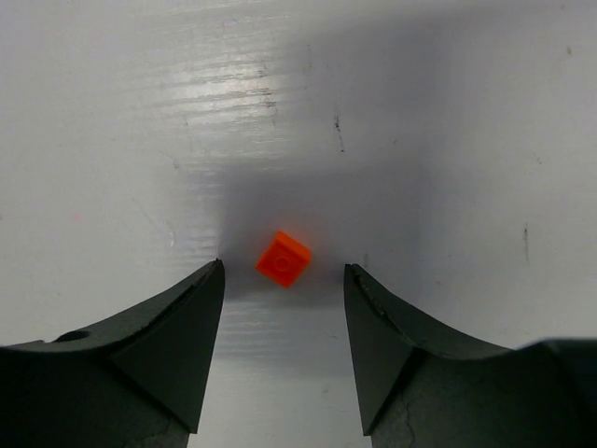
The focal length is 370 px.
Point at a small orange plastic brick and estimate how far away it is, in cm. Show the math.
Location: (286, 257)
Opposite edges: (272, 279), (296, 242)
Size in pixels = sqrt((296 - 272)^2 + (279 - 242)^2) = 44 px
Physical size: about 1.9 cm
Depth = focal length * physical size / size in pixels = 370 * 1.9 / 44 = 16.0 cm
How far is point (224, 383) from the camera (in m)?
0.174
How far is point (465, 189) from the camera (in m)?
0.137
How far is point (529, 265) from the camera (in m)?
0.147
